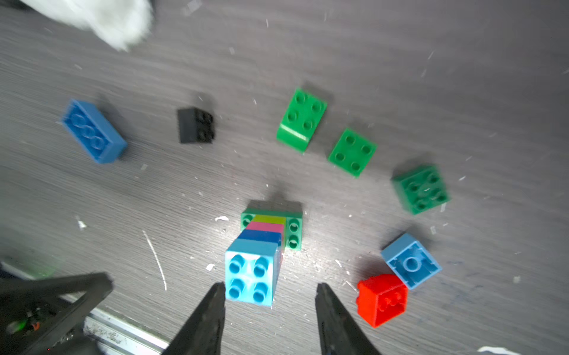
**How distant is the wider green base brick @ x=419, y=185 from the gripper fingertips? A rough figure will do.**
About 15 cm

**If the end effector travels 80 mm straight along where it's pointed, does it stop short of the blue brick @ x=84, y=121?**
Yes

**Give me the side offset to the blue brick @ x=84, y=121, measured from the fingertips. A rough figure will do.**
22 cm left

